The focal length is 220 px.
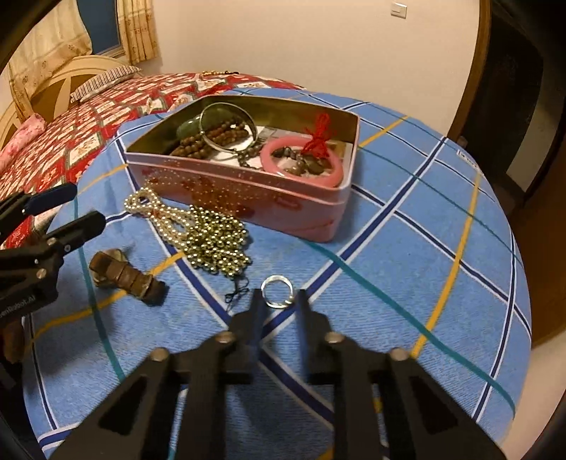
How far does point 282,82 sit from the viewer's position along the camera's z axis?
1.575 feet

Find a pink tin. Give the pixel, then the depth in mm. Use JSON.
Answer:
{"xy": [248, 205], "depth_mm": 144}

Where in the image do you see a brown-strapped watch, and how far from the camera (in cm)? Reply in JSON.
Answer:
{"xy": [124, 276], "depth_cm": 11.4}

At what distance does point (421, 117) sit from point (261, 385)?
1348 millimetres

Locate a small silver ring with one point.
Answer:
[278, 290]

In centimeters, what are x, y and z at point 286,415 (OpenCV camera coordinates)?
(0.5, 8.7, 8.3)

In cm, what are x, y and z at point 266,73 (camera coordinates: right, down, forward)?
(-7.3, -127.0, 128.2)

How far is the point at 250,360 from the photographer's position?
7.0 centimetres

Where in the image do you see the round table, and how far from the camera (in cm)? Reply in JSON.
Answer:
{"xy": [442, 283], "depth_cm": 12.4}

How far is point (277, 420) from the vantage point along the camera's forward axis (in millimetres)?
81

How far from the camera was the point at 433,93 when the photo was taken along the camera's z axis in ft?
2.31

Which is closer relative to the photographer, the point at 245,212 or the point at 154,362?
the point at 154,362

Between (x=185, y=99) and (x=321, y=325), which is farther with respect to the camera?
(x=185, y=99)

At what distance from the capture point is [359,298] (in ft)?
0.40

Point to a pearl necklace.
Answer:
(156, 209)

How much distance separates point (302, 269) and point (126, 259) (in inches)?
5.03

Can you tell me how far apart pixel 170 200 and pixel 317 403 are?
186mm

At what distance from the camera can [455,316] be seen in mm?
108

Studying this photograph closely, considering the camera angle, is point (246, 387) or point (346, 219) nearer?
point (246, 387)

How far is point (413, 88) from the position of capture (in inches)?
30.37

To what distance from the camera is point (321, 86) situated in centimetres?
112.7

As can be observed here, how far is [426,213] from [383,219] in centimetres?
5.3
